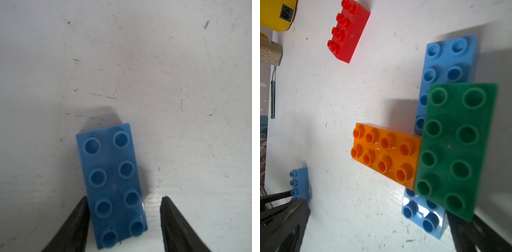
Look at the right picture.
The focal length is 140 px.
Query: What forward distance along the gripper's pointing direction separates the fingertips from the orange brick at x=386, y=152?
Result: Approximately 0.8 inches.
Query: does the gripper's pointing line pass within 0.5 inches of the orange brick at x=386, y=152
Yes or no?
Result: No.
